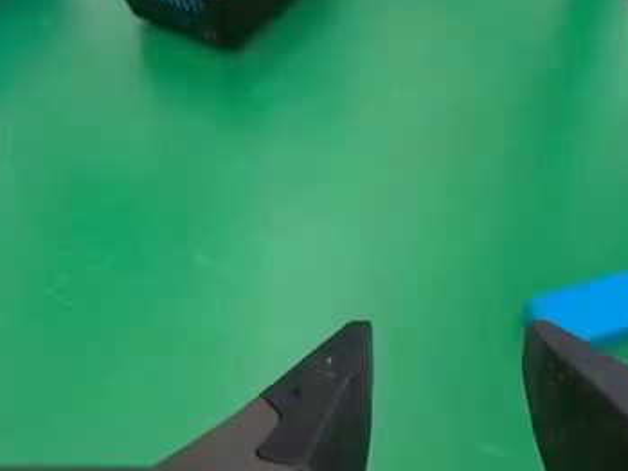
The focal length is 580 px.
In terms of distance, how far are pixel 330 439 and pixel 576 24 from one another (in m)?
0.455

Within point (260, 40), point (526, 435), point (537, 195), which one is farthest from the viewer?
point (260, 40)

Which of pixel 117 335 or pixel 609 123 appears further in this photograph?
pixel 609 123

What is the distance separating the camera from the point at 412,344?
28.0 centimetres

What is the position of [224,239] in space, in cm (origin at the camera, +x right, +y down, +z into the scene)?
(-4.8, 0.3, 33.0)

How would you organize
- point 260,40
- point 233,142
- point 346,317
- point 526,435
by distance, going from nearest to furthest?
1. point 526,435
2. point 346,317
3. point 233,142
4. point 260,40

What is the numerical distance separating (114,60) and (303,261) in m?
0.227

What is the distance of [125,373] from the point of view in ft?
0.937

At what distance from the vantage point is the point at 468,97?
0.388 metres

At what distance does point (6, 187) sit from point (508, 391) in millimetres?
305

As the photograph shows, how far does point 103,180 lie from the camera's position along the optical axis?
365 mm

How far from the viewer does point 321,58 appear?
42.5 centimetres

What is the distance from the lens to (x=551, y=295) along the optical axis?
0.268 m

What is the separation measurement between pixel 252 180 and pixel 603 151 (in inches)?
8.60

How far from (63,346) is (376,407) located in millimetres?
155

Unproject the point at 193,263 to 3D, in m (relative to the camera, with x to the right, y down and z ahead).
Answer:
(-0.063, 0.015, 0.322)

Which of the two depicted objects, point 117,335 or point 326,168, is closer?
point 117,335

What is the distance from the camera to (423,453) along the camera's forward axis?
0.810 feet

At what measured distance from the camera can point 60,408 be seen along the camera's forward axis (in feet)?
0.909

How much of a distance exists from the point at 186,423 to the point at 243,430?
21.6cm

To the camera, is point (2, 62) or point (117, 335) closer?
point (117, 335)

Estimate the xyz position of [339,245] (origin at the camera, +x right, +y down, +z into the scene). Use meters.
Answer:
(0.015, 0.005, 0.321)

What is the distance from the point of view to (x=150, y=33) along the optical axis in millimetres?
454
